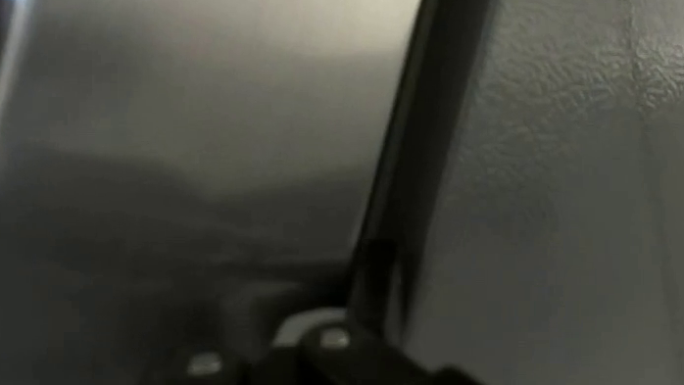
### Guess how far pixel (463, 22) is from the lens. Measure in cm.
14.9 cm

### Guess how far pixel (650, 232) is from the lens. Measure in cm.
19.2 cm

### Guess how far pixel (613, 324) is from the lens. Measure in cm.
19.4 cm

### Guess how far pixel (588, 289) is from the lens. Measure in cm.
18.5 cm

### Guess how far pixel (301, 147) is from the lens. Measure in cm.
13.9 cm

### Guess how far pixel (529, 309) is from the lens. Measure in cm.
17.6 cm

### Please verify whether the lens is less than 30 cm from pixel (384, 129). Answer yes or no.
yes

